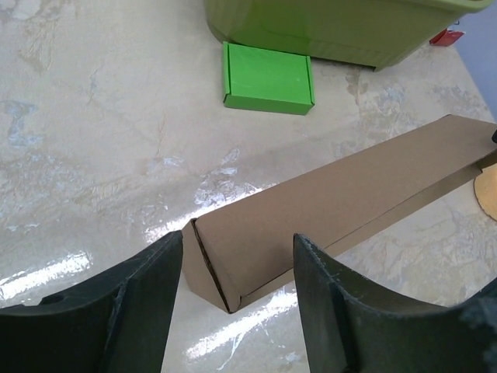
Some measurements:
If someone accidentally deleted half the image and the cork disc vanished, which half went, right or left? right
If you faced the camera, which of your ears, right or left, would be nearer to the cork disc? left
